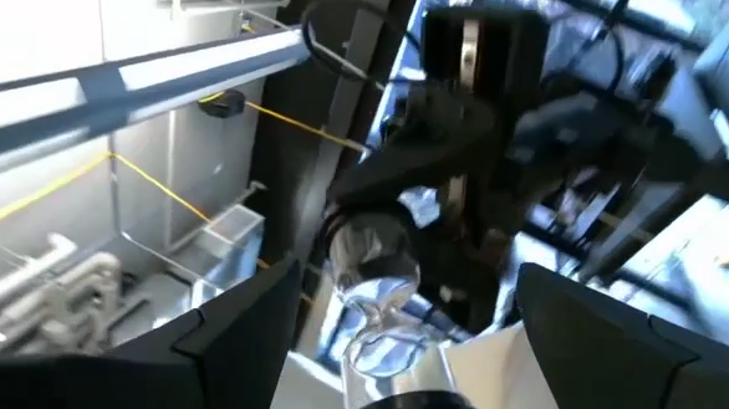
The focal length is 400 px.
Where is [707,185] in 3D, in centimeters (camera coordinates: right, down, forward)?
(68.8, -3.8, 79.2)

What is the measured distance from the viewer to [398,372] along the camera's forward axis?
0.12 metres

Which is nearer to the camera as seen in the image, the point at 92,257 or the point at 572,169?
the point at 572,169

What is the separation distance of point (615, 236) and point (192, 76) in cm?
151.1

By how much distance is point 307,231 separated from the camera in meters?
4.33

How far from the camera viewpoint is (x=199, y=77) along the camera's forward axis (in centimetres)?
158.6

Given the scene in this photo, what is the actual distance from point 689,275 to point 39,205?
3313mm

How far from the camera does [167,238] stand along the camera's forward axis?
344.0 centimetres

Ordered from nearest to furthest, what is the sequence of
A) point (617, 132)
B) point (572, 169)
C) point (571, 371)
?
point (571, 371) → point (572, 169) → point (617, 132)

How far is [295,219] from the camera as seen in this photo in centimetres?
429.6

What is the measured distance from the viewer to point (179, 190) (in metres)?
3.30

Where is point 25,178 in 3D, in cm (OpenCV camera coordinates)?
(-173.6, -13.4, 206.1)

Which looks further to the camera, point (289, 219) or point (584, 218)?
point (289, 219)

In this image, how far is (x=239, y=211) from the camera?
414.0 centimetres

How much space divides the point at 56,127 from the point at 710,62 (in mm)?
1769

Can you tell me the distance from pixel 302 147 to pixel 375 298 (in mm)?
3793

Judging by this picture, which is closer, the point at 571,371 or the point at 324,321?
the point at 571,371

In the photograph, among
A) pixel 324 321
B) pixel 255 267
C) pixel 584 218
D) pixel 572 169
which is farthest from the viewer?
pixel 324 321

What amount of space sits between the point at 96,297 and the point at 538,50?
3.23m

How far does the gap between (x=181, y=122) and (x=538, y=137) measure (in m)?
3.09

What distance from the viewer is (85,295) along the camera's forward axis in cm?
261.8

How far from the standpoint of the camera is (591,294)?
8.2 cm

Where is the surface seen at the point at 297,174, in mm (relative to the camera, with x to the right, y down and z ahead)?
(-662, -297, 4022)
